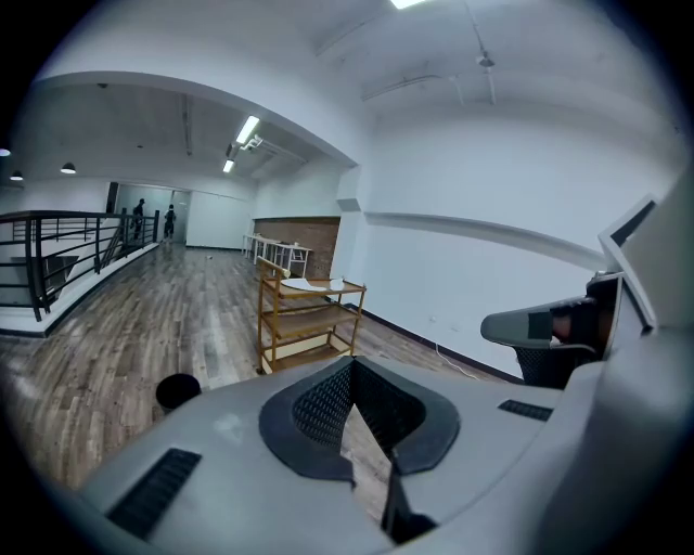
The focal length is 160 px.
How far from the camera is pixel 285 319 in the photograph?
982mm

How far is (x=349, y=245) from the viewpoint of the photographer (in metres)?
2.382

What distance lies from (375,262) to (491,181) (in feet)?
5.583

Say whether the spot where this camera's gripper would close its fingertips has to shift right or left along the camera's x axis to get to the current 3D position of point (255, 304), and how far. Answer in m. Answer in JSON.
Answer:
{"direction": "left", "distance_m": 1.296}

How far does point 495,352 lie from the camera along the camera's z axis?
1295mm

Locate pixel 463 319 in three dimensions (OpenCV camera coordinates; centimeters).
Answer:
(121.5, 45.2, 154.9)

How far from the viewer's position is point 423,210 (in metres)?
1.705

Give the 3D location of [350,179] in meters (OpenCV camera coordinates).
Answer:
(0.001, -1.412, 2.166)

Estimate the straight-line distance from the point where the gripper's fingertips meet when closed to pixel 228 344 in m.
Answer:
1.570

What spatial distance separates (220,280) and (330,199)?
2.478m

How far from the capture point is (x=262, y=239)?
13.161ft

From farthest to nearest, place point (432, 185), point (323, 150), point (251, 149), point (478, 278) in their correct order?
1. point (251, 149)
2. point (323, 150)
3. point (432, 185)
4. point (478, 278)

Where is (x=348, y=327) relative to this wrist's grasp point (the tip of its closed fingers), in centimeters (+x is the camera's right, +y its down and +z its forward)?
(-3.3, 56.2, 184.1)

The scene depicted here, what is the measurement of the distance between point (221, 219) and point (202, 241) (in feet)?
3.356

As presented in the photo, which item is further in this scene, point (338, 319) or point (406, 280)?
point (406, 280)

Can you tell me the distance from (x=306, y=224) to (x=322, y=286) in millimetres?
2849

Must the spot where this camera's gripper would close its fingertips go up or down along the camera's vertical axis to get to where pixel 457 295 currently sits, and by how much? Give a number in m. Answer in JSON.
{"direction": "down", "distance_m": 0.143}

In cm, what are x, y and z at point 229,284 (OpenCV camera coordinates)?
(-208.0, 12.3, 245.6)

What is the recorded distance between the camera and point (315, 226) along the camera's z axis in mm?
3294

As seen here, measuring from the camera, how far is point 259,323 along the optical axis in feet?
2.995

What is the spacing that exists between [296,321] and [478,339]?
1791 mm

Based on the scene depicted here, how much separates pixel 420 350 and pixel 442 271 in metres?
0.927

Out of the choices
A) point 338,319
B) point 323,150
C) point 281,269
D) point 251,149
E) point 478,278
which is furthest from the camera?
point 251,149

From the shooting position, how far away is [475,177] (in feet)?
4.289

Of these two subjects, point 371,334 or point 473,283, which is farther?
point 371,334

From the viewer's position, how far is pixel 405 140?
1791 millimetres
